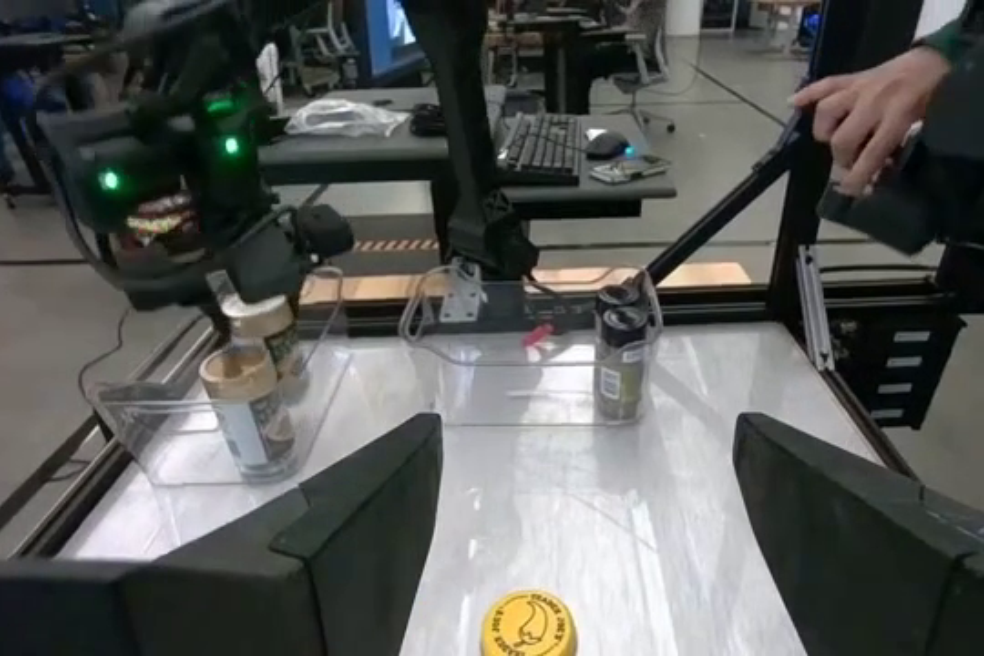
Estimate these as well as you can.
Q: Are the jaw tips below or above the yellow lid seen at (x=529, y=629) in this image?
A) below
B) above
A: B) above
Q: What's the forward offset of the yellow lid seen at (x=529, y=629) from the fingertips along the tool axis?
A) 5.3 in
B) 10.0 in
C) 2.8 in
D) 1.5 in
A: A) 5.3 in
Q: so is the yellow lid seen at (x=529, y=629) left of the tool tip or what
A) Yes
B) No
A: A) Yes
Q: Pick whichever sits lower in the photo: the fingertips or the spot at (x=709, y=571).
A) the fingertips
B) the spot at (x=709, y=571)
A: B) the spot at (x=709, y=571)
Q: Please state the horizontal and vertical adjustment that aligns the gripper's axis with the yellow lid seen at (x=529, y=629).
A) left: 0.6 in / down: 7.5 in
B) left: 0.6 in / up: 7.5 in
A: A) left: 0.6 in / down: 7.5 in
